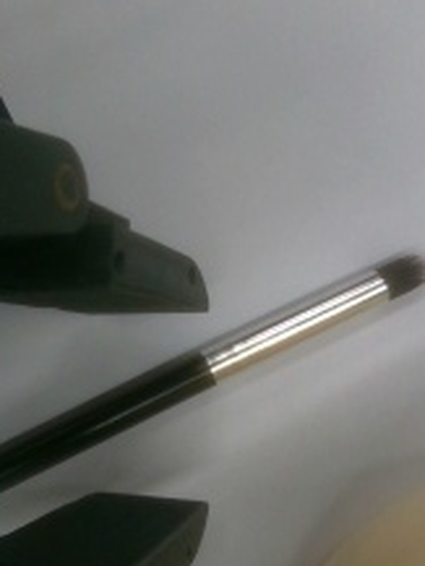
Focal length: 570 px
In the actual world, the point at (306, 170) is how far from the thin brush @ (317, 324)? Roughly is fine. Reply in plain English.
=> Around 3 cm.
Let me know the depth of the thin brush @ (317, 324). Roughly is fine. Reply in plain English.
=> Roughly 13 cm.
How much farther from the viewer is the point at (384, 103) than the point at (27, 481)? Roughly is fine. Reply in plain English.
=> It's 2 cm deeper.
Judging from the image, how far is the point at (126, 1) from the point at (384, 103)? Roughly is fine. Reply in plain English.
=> The distance is about 6 cm.
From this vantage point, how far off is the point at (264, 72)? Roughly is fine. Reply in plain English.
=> 13 cm from the camera.
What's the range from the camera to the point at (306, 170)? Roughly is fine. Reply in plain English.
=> Its depth is about 13 cm.
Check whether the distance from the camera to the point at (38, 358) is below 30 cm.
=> Yes
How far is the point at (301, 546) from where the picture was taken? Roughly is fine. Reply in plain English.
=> Roughly 12 cm from the viewpoint.
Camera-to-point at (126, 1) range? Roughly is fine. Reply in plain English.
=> Somewhere near 13 cm.
